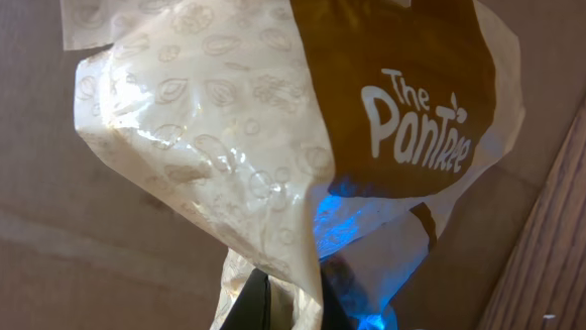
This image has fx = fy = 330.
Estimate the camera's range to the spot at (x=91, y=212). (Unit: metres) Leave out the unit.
0.17

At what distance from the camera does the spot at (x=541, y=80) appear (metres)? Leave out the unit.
0.22

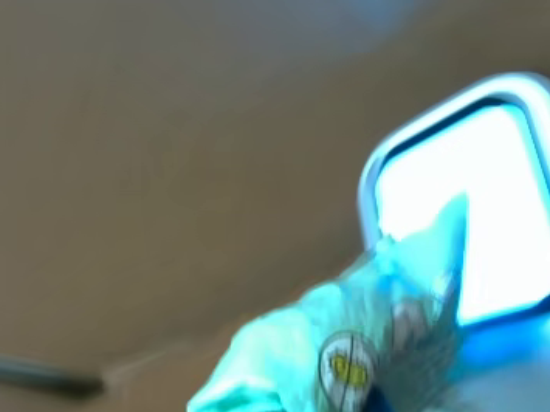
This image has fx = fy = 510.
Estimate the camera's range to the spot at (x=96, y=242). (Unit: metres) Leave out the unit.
0.38

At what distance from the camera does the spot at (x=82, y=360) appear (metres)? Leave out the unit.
0.60

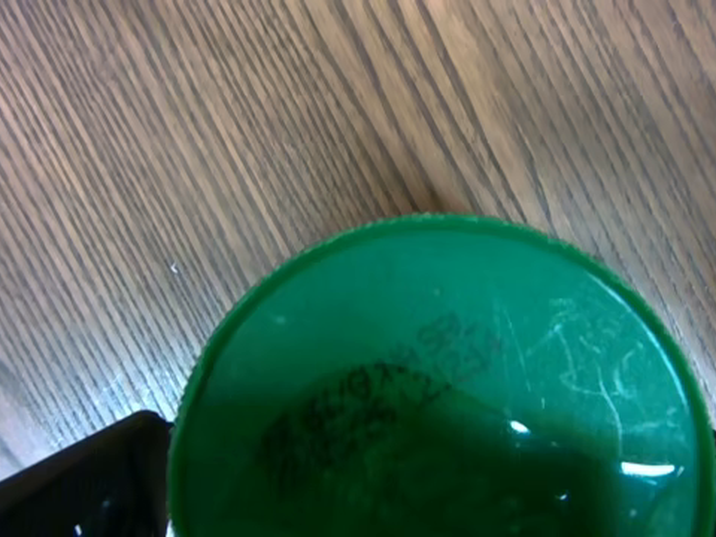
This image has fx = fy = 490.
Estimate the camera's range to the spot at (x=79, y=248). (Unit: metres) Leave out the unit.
0.15

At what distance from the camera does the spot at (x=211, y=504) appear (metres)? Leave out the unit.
0.07

